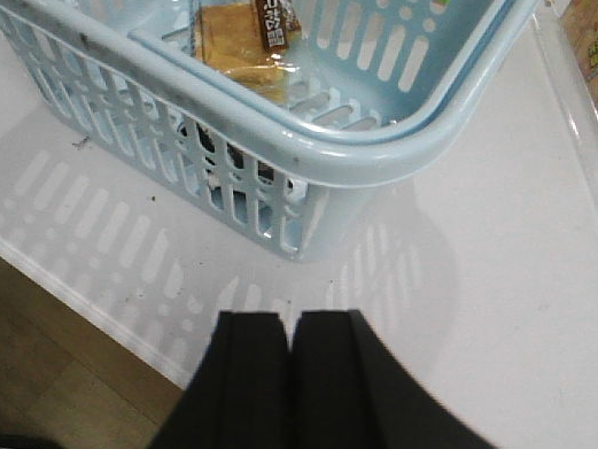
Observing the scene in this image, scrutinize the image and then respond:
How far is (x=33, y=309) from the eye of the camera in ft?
3.937

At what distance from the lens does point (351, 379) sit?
0.306 feet

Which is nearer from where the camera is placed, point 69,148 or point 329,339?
point 329,339

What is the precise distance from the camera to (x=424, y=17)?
0.391 meters

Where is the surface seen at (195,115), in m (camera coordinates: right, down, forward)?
(-0.044, -0.047, 0.240)

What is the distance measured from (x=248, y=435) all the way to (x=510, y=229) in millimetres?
394

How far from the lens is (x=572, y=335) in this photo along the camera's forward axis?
40.2cm

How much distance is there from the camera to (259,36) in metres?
0.427

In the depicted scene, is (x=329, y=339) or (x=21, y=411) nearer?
(x=329, y=339)

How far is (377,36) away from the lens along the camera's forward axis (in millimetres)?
434

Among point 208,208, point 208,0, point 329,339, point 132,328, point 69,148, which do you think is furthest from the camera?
point 208,0

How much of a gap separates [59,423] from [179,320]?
0.886 meters

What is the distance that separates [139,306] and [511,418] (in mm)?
250

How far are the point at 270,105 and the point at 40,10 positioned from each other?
4.48 inches

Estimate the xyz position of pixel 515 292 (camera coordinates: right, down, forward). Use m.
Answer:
(0.154, 0.048, 0.412)

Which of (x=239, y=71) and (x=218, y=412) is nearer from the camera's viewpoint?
(x=218, y=412)

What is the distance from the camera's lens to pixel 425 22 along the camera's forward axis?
0.395 m

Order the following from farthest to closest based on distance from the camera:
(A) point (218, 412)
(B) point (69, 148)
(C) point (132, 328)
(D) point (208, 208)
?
(B) point (69, 148) > (D) point (208, 208) > (C) point (132, 328) > (A) point (218, 412)

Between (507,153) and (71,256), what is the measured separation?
0.347 metres

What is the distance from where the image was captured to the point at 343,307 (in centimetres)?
39.3

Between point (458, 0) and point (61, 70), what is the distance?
255 millimetres

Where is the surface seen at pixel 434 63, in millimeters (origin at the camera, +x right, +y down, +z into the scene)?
(96, -115, 403)

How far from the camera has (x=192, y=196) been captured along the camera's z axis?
1.298ft
